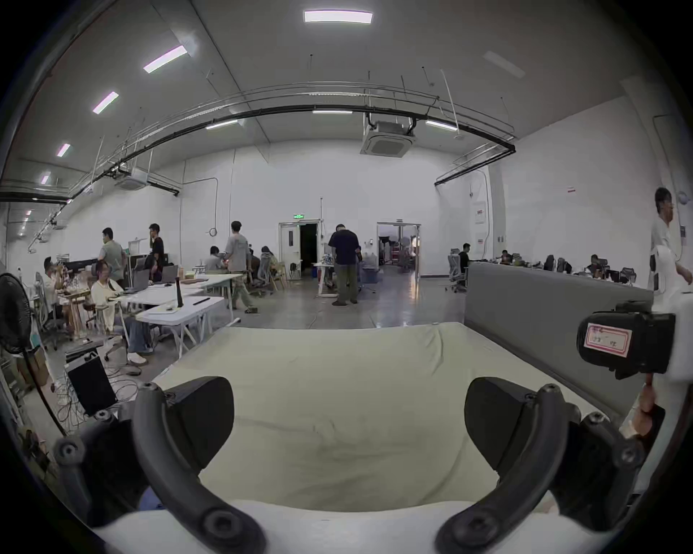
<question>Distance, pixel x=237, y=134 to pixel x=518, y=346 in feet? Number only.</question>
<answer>28.1</answer>
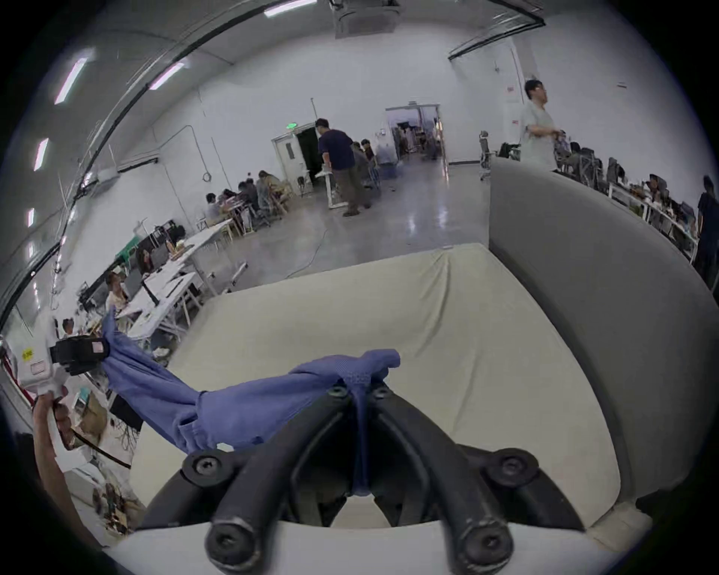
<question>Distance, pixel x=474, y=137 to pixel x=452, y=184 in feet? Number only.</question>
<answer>10.8</answer>
